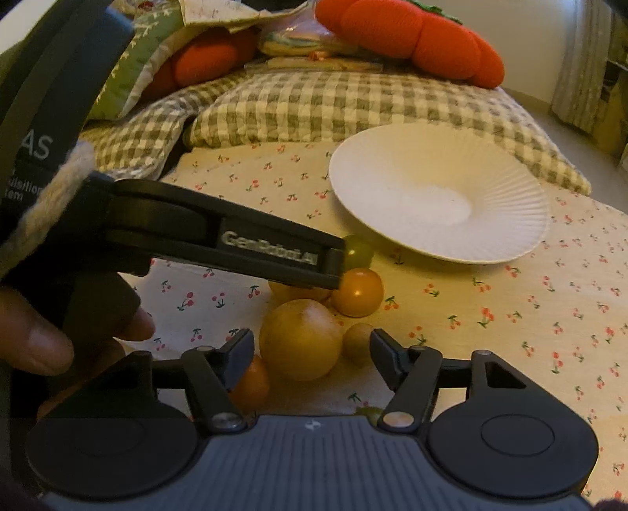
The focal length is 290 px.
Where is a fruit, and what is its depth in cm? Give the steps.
Location: (299, 334)
Edge pixels: (300, 299), (300, 381)
Size in the image = 381 - 299 = 82 px
True size ≈ 4.7 cm
Distance from the camera = focal length · true size / size in the image = 290 · 4.7 / 82 = 16.6 cm
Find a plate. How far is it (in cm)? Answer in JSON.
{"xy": [439, 190], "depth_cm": 27.3}
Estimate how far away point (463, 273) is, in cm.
21.6
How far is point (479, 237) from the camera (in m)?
0.21
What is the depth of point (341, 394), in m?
0.17
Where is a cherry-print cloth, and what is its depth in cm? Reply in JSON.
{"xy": [550, 311], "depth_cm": 18.4}
